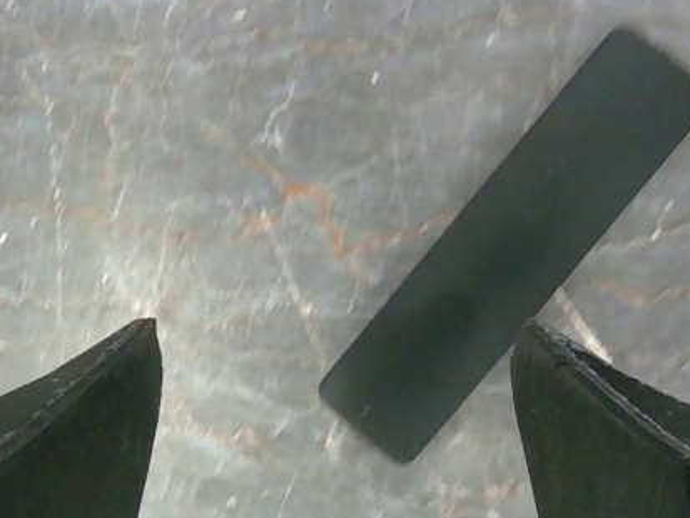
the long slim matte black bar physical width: 3.8 centimeters.
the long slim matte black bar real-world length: 14.9 centimeters.
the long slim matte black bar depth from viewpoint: 22.2 centimeters.
